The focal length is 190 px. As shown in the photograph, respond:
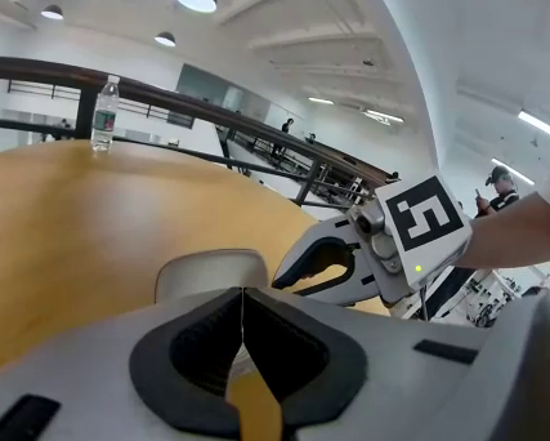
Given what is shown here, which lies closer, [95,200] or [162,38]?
[95,200]

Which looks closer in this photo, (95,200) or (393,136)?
(95,200)

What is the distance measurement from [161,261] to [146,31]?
6068 millimetres

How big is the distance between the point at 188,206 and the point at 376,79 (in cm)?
546.1

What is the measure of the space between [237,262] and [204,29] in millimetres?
6159

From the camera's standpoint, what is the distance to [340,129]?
18.913ft

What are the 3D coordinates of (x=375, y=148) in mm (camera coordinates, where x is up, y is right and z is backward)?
(2057, 3090, -5440)

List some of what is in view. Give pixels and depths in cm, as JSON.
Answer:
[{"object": "case", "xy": [208, 275], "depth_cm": 21.2}]

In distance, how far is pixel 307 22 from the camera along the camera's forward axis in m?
2.904

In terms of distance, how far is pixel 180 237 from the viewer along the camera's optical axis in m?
0.307

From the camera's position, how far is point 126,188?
0.334m

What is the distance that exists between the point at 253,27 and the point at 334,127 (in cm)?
380.5

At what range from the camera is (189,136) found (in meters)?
4.400

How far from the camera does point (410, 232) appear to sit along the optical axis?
155 mm

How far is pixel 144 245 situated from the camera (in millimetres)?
252

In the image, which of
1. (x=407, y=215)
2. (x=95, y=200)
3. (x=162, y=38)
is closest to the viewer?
(x=407, y=215)

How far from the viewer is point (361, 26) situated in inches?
94.36

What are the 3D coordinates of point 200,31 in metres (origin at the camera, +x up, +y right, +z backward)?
(4.915, -1.770, -3.404)
